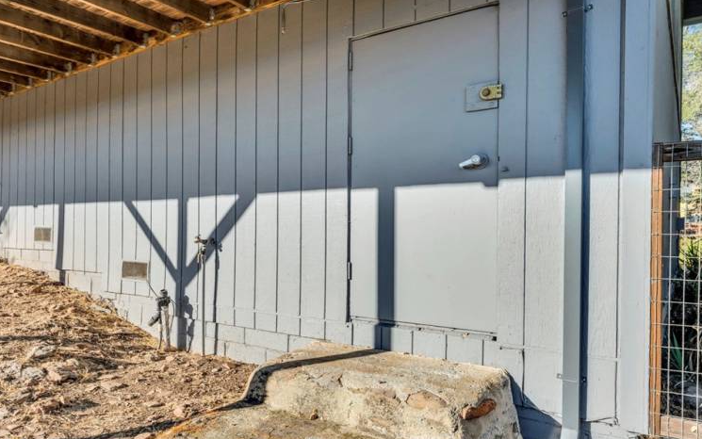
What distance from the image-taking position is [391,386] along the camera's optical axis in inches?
85.7

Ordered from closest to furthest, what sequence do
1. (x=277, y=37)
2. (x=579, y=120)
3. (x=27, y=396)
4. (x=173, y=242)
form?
(x=579, y=120) < (x=27, y=396) < (x=277, y=37) < (x=173, y=242)

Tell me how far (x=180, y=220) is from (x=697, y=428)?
149 inches

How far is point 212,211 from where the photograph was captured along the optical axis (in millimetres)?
3807

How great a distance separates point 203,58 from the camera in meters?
3.92

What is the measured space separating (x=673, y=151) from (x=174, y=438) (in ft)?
8.66

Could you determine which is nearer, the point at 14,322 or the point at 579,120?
the point at 579,120

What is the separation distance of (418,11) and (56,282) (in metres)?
5.00

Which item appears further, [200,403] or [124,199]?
[124,199]

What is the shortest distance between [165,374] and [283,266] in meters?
1.18

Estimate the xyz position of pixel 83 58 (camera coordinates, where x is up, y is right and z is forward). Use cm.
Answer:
(168, -279, 472)

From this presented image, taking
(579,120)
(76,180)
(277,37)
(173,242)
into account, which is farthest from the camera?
(76,180)

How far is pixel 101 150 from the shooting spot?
479 centimetres

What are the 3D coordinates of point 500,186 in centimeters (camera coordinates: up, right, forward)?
(18, 83, 247)

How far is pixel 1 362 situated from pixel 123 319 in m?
1.36

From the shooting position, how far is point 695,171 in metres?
2.76

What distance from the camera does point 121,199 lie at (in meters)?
4.57

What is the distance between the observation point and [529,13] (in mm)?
2384

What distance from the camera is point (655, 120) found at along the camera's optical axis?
2463 mm

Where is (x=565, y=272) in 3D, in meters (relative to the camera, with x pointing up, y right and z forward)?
(-0.27, 1.08, 2.25)

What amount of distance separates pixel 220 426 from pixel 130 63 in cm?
384

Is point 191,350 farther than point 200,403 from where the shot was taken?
Yes

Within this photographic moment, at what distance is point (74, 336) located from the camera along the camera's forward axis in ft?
12.6
